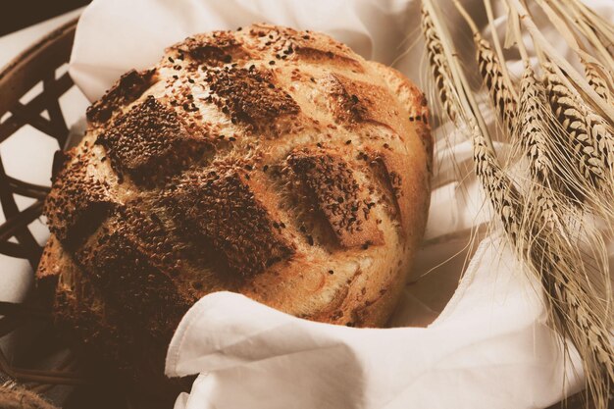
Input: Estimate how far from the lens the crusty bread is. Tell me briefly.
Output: The camera depth at the crusty bread is 49.3 cm.
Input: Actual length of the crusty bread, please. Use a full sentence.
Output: From one end to the other, the crusty bread is roughly 22.0 cm.
